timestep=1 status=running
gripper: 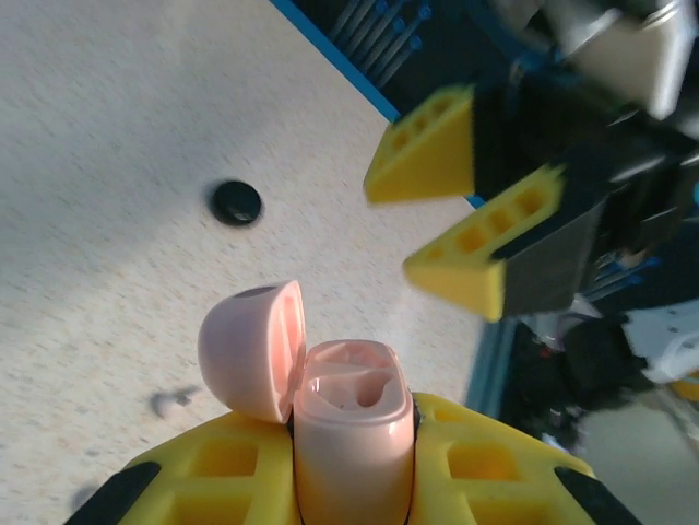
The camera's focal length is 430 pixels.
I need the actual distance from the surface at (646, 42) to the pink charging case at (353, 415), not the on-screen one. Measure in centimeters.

14.7 cm

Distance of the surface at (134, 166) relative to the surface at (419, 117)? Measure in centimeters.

27.4 cm

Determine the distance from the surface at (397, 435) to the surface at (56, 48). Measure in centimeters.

46.3 cm

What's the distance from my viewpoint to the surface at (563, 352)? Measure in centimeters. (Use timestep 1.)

48.6 cm

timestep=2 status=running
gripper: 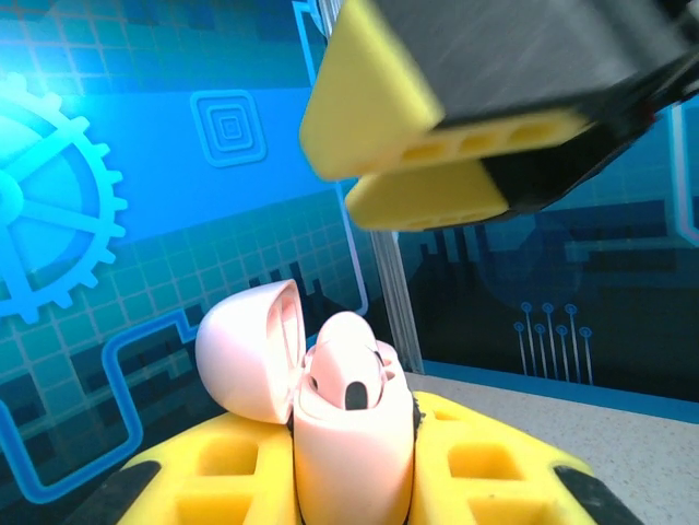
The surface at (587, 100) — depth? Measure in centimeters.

7.6 cm

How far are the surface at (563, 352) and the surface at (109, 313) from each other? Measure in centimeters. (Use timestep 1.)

46.1 cm

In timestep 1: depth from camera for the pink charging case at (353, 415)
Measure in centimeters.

6.7 cm

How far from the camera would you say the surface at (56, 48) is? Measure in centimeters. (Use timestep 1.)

37.5 cm

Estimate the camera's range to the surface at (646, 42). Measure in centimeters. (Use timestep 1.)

13.3 cm

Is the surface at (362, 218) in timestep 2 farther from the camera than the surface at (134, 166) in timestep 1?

no

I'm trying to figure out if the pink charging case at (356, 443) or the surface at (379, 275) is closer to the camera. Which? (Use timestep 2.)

the pink charging case at (356, 443)

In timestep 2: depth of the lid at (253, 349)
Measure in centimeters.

7.2 cm

